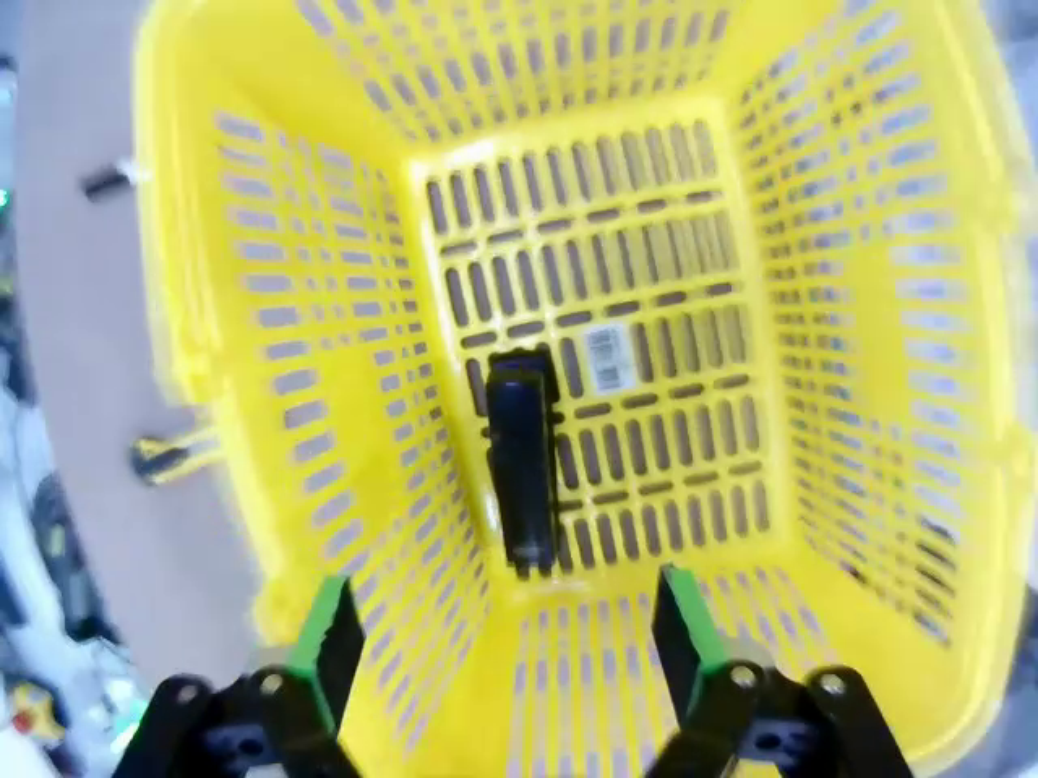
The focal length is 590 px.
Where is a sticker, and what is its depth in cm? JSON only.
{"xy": [610, 355], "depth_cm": 28.7}
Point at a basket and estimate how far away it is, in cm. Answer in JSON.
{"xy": [560, 145], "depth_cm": 27.0}
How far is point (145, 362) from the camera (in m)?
0.333
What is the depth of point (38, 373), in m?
0.345
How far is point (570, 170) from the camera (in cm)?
27.2
